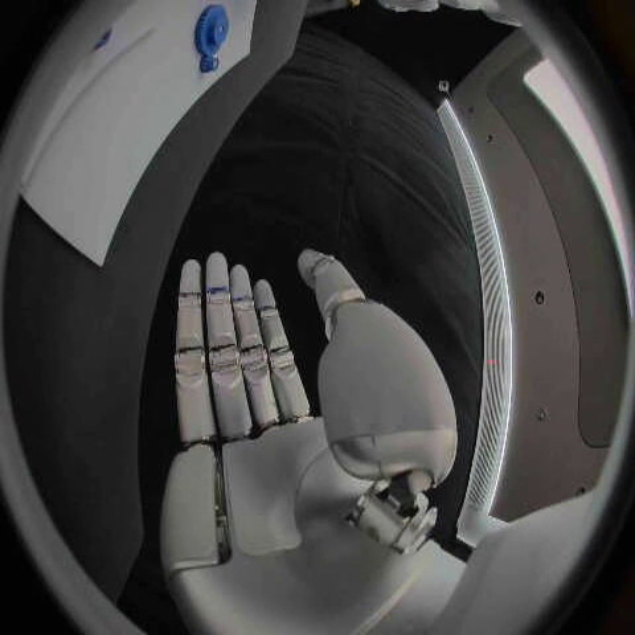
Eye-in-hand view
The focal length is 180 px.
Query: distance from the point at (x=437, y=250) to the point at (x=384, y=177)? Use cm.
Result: 46.9 centimetres
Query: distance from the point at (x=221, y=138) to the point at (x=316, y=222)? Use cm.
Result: 42.6 centimetres
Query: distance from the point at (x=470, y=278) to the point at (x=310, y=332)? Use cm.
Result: 131.5 centimetres
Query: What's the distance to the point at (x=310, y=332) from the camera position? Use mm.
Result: 584 millimetres
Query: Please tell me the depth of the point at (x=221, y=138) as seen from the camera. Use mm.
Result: 267 millimetres
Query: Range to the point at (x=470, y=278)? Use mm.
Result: 1031 millimetres
